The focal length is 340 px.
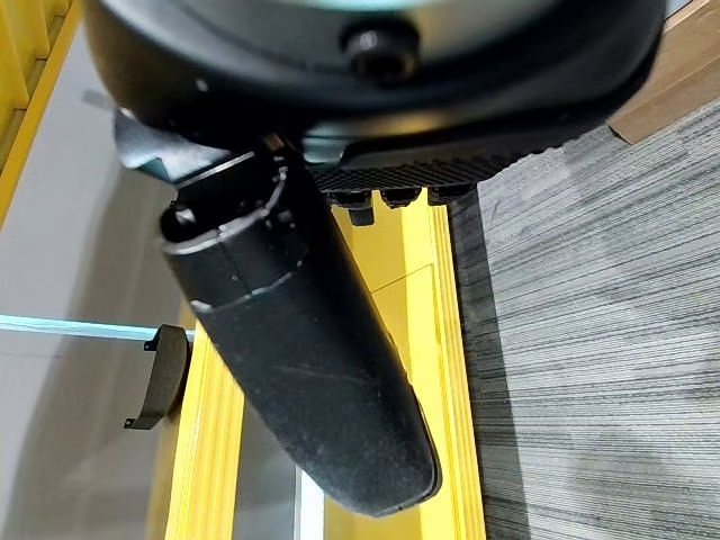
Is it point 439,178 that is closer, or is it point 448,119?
point 448,119

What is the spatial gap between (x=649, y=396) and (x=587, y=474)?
0.159 metres

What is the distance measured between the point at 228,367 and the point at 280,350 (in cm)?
1.2

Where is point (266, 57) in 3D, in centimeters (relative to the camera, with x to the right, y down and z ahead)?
(-1.3, -2.9, 4.6)

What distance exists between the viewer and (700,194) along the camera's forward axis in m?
0.483

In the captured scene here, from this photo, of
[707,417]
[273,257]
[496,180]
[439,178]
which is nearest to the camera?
[273,257]

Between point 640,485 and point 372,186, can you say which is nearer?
point 372,186

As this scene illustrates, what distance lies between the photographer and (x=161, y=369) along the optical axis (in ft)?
1.478

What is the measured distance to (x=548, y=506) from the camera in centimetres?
57.7

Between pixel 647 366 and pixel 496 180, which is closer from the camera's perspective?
pixel 647 366

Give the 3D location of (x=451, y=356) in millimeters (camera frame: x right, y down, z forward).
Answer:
(156, 134, 579)

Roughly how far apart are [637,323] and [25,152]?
1.177 m

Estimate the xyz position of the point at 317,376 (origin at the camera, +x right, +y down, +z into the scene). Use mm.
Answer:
(-8, 18, 61)

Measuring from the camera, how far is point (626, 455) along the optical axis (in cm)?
50.5

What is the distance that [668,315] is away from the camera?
0.492m

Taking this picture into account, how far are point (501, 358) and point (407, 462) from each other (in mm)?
695

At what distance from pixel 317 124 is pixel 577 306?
2.193ft

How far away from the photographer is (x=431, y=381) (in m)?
0.582

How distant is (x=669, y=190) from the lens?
0.513 m

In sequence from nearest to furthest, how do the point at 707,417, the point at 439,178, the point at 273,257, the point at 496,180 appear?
1. the point at 273,257
2. the point at 439,178
3. the point at 707,417
4. the point at 496,180

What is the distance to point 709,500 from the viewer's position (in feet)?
1.380

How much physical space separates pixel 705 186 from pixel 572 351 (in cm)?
30.7

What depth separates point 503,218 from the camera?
0.749 meters
